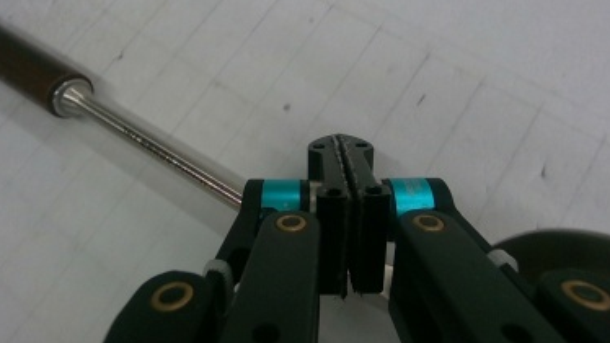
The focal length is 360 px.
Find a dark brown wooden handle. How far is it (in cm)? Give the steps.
Pixel: (22, 66)
Opposite edges: (0, 78), (23, 41)
Apparent span = √((23 − 0)² + (78 − 41)²) = 44 px
Physical span ≈ 1.6 cm
Distance from the camera = focal length × physical span / apparent span = 360 × 1.6 / 44 = 13.1 cm
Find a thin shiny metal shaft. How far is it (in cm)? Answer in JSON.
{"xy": [75, 103], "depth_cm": 12.6}
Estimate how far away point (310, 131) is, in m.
0.118
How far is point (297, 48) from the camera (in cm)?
12.7
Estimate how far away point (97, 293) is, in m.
0.110
